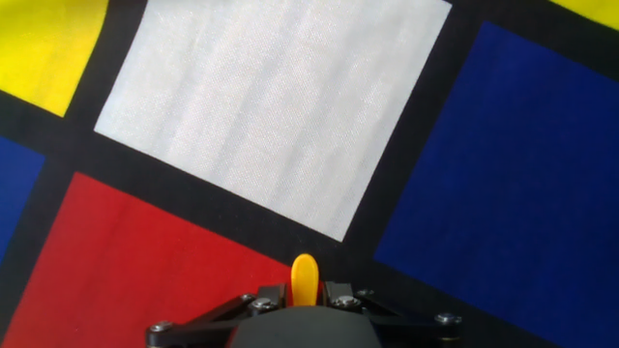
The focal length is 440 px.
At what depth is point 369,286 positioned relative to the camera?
26.7 centimetres

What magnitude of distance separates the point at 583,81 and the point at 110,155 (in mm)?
288

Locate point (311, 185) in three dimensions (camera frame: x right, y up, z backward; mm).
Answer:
(0, -9, -266)

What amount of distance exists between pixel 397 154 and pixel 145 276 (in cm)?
17.2

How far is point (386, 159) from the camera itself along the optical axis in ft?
0.868

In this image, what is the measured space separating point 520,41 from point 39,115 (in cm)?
29.4

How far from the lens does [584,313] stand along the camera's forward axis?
26.5 cm

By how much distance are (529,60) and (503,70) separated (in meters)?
0.016

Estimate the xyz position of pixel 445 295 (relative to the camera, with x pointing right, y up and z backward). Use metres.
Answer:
(0.081, -0.076, -0.266)

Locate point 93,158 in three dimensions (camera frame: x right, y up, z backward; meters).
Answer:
(-0.134, 0.007, -0.268)

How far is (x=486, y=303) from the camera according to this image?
0.266 m

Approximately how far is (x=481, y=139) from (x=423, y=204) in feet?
0.170

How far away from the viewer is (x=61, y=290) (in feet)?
0.891

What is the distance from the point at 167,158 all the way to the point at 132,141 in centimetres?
2.3

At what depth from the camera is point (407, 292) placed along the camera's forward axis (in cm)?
26.7

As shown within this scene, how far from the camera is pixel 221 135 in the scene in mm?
266

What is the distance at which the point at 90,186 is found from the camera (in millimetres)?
269

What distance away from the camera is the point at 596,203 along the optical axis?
0.262 metres
